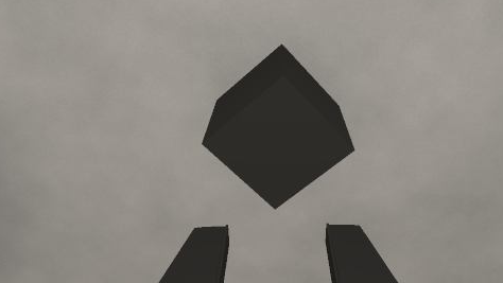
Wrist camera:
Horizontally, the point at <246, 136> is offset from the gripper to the left.
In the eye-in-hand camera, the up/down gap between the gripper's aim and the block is 0.010 m up.
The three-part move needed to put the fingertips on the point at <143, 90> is 0.062 m to the left, 0.008 m up and 0.085 m forward.
